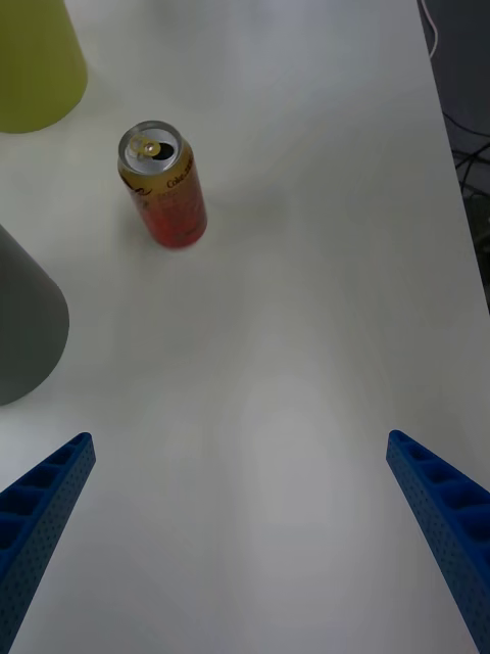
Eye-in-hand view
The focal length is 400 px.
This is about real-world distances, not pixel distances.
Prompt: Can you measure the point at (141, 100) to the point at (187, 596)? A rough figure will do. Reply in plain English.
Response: Measured point to point, the point at (141, 100) and the point at (187, 596) are 54 centimetres apart.

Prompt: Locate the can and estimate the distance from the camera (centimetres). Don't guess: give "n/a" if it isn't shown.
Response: (164, 186), 33 centimetres

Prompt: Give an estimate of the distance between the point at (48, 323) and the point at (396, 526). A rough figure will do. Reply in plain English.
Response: distance from the point at (48, 323) to the point at (396, 526) is roughly 36 centimetres

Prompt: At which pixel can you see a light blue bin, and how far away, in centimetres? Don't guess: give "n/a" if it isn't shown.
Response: n/a

